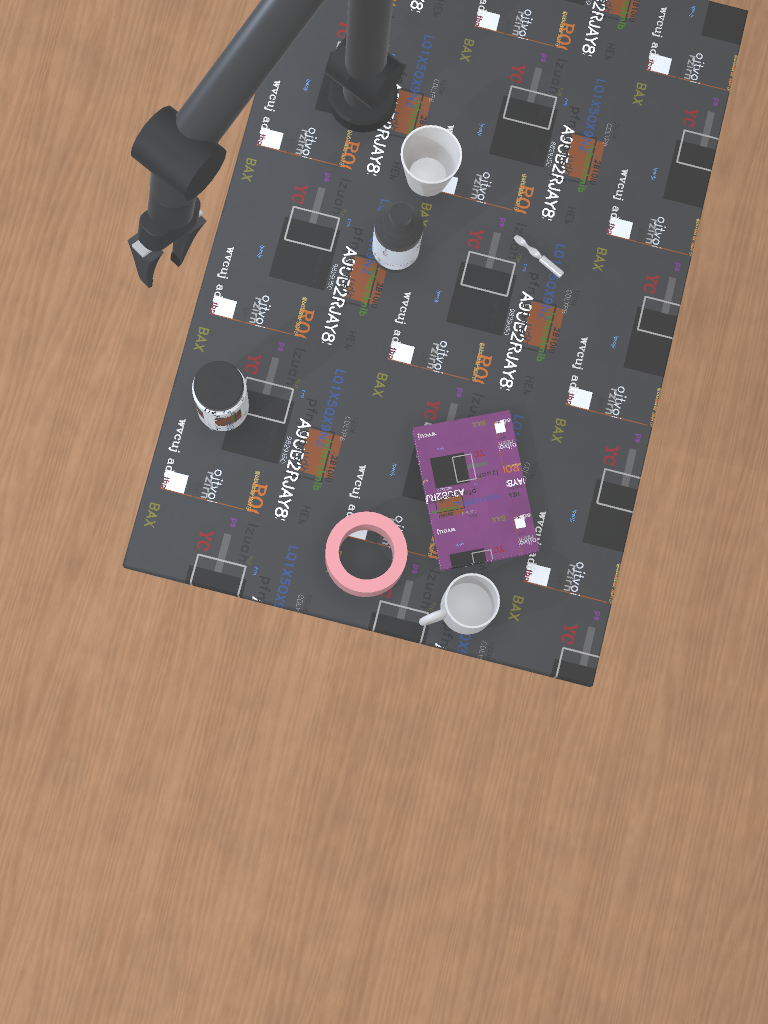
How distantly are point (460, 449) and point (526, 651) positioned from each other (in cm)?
29.5

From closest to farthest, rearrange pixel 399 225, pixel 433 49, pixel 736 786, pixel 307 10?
pixel 307 10 → pixel 399 225 → pixel 433 49 → pixel 736 786

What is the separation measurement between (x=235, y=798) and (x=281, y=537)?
89.1cm

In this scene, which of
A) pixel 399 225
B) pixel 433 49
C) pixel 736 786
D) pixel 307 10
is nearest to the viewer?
pixel 307 10

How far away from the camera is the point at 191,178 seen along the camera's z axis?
6.711 feet

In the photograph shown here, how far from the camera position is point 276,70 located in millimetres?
2598

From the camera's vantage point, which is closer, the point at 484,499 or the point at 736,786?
the point at 484,499

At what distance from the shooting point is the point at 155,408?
10.946 feet

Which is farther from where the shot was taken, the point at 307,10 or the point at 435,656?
the point at 435,656

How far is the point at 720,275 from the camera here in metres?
3.427

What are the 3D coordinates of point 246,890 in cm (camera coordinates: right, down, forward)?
(-24.6, 67.6, 319.3)

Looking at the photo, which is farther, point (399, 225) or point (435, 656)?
point (435, 656)

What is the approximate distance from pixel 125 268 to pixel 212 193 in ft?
0.725

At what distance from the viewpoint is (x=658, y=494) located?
3348 mm

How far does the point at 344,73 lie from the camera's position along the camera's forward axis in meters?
2.461

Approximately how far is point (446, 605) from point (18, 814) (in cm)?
116.8

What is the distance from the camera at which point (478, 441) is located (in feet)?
8.188

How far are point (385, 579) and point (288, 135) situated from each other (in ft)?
2.193

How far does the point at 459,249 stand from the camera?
2563 mm

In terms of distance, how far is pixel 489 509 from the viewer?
2.480 m

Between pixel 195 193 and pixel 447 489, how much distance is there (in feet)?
1.974

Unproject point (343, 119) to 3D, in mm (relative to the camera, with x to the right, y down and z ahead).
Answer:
(-58, -562, 2558)

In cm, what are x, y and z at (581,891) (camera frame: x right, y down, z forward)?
(35.5, 68.3, 321.7)
